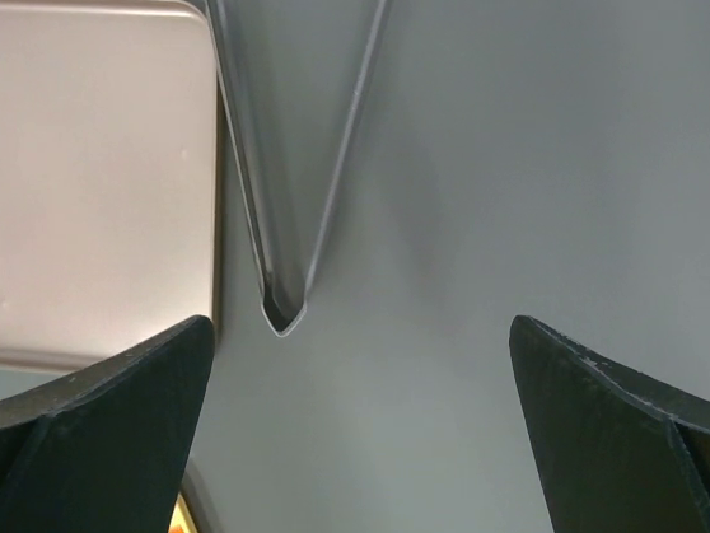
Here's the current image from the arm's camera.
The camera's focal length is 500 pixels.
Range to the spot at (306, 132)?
242 mm
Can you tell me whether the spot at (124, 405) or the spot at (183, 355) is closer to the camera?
The spot at (124, 405)
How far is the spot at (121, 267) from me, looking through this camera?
262 mm
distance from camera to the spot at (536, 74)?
226 mm
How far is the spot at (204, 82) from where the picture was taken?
243 mm
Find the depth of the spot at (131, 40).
243 mm
